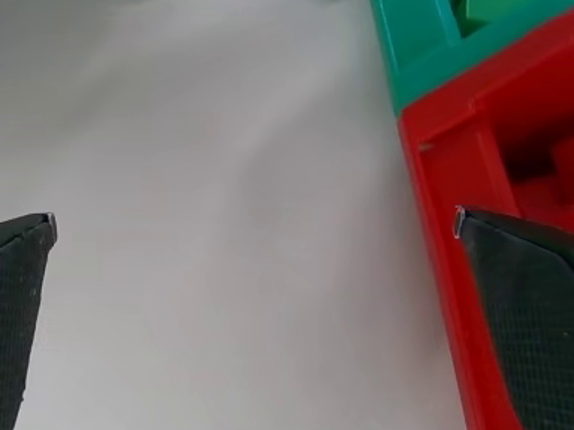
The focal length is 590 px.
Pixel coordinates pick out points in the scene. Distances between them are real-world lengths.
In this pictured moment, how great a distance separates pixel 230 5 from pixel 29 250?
204 millimetres

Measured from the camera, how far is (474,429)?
15.3cm

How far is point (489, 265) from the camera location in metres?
0.095

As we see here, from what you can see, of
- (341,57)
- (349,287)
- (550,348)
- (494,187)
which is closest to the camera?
(550,348)

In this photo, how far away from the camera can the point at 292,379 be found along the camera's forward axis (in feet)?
0.615

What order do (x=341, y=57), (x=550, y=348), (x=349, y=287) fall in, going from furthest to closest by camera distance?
1. (x=341, y=57)
2. (x=349, y=287)
3. (x=550, y=348)

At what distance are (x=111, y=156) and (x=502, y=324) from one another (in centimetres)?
16.8

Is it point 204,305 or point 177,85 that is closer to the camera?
point 204,305

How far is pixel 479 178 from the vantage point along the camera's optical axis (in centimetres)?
17.3

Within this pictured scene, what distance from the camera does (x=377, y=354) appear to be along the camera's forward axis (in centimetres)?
19.3

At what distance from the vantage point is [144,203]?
0.699 ft

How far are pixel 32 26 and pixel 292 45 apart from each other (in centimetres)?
11.5

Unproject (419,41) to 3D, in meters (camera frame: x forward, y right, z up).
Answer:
(0.205, 0.045, 0.060)

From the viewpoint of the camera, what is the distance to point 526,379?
0.282ft

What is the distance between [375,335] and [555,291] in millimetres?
121

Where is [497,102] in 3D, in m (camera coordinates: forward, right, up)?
(0.181, 0.062, 0.034)

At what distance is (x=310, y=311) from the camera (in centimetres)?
19.8

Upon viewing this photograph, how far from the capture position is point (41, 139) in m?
0.223

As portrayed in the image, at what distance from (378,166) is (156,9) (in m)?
0.123

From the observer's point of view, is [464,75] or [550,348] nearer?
[550,348]

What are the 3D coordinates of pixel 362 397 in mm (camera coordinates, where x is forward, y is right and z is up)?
(186, 23, -56)

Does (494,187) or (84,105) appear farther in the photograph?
(84,105)
